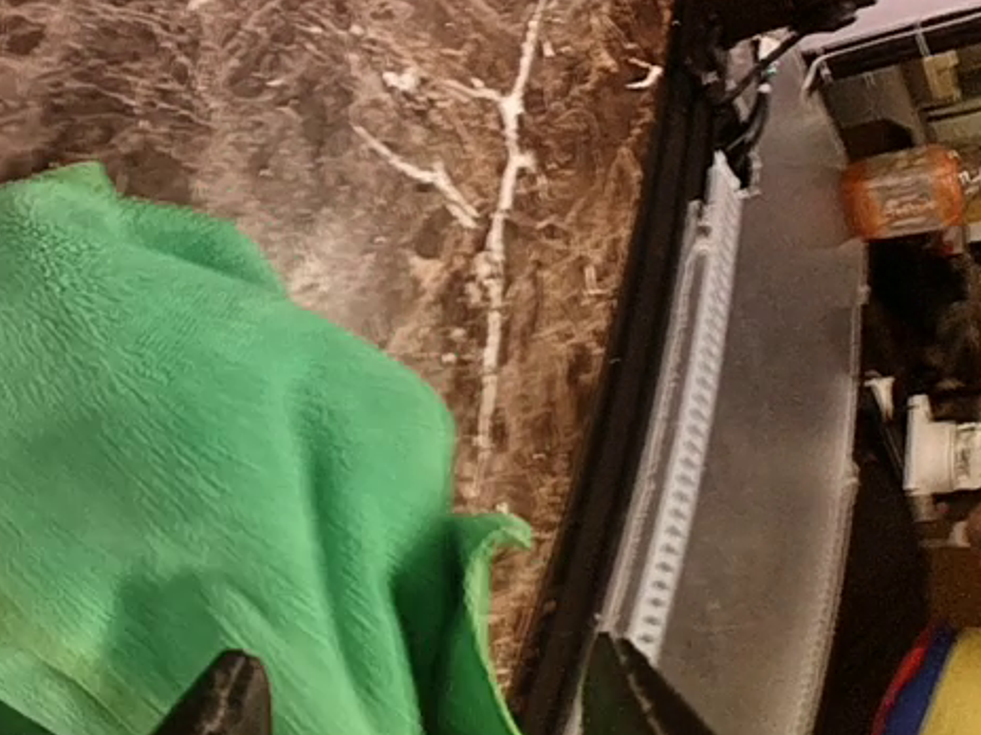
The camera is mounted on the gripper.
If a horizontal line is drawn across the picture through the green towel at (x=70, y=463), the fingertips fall below it.
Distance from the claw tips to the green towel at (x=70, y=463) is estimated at 0.079 m.
